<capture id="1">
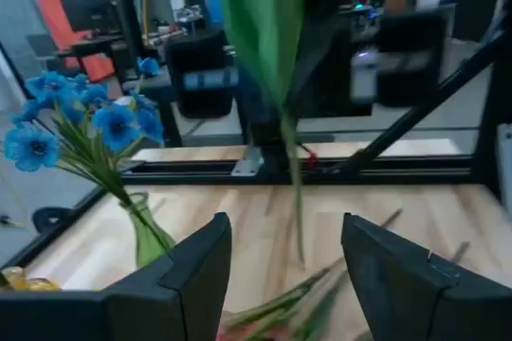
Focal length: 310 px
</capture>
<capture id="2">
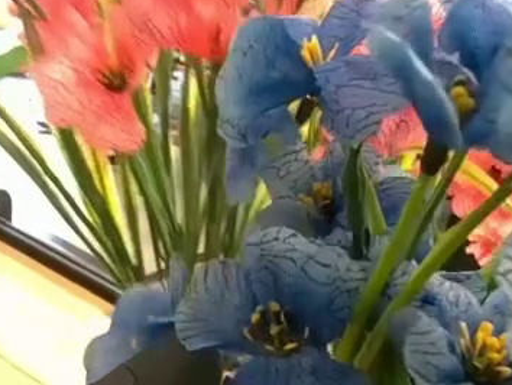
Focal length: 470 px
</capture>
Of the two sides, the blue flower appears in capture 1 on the left.
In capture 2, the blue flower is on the right.
